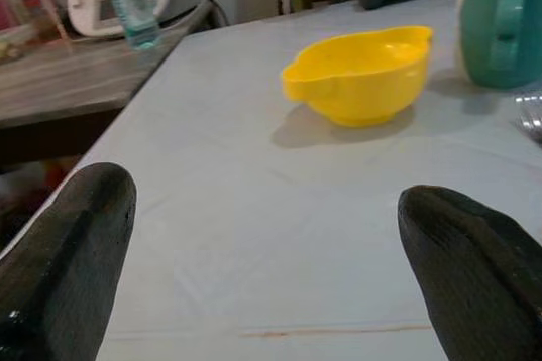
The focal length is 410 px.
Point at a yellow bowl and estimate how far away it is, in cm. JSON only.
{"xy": [359, 79], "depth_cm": 29.0}
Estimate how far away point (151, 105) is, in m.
0.506
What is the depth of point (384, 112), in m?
0.311
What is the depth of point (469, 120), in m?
0.309
